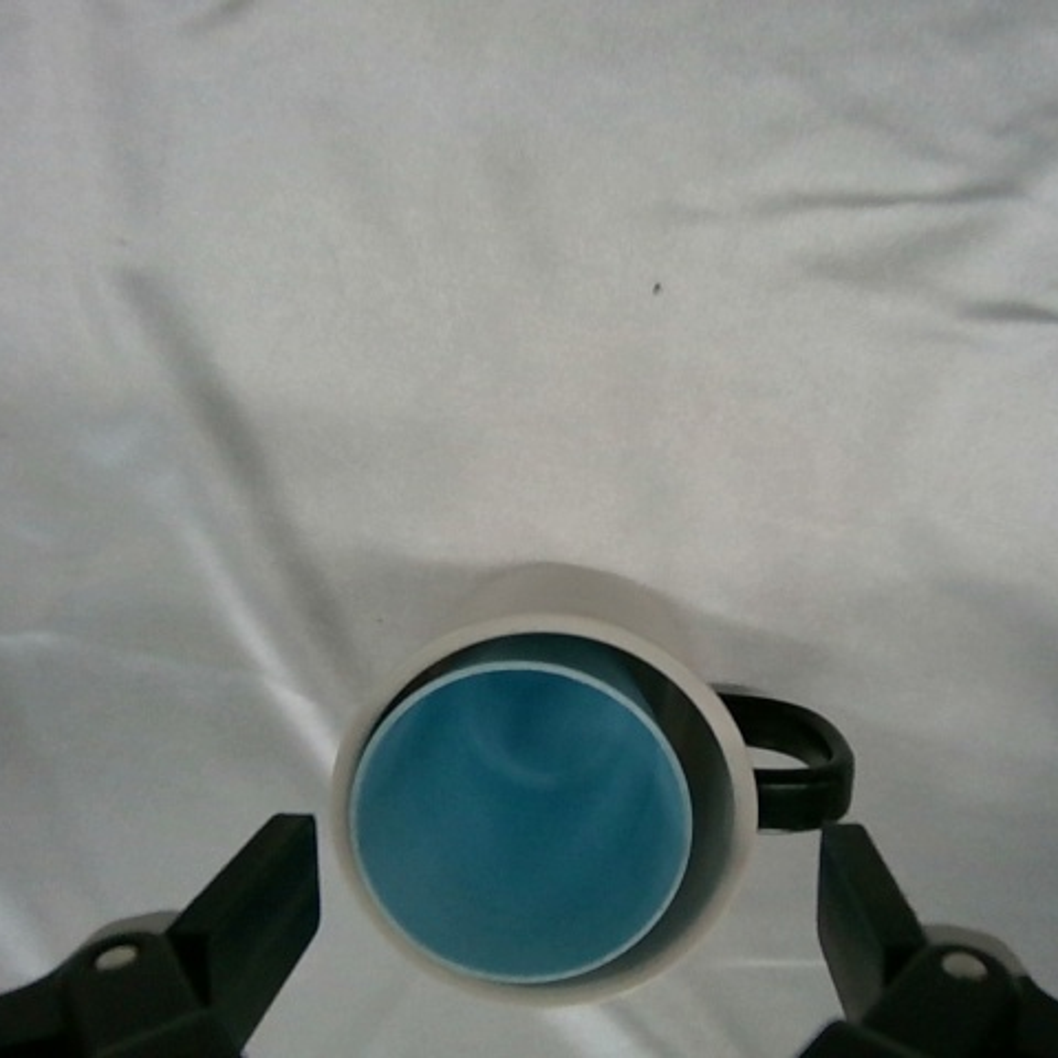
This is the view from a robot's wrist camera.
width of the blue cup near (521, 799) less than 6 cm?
no
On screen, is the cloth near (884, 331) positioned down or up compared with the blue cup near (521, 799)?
up
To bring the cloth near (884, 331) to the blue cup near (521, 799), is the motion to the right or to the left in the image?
left
